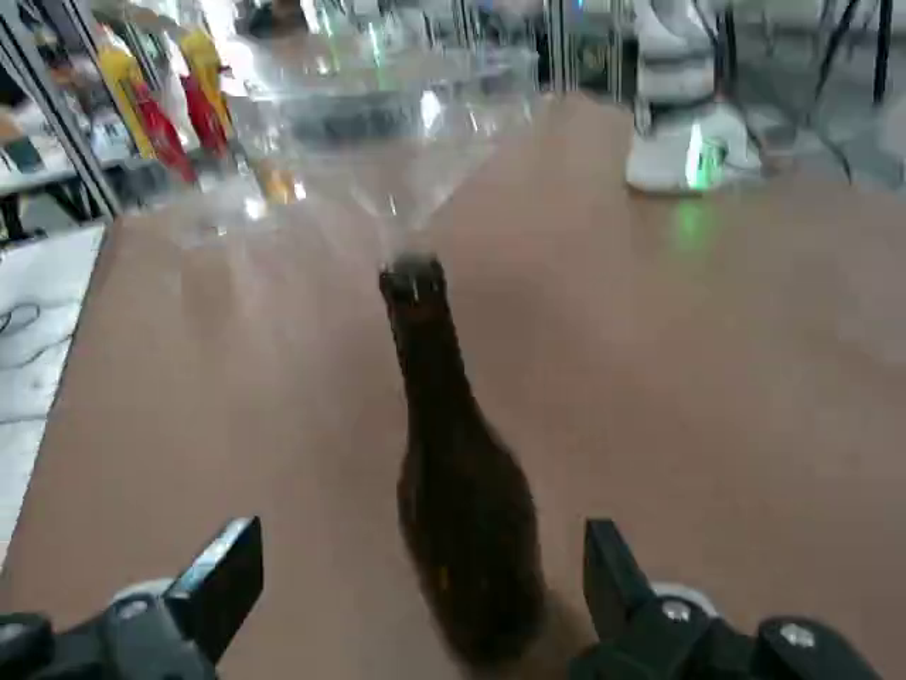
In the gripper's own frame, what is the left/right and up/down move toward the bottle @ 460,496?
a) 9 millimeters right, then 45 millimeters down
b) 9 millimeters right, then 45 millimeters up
a
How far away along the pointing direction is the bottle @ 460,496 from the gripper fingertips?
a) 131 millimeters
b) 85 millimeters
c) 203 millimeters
a
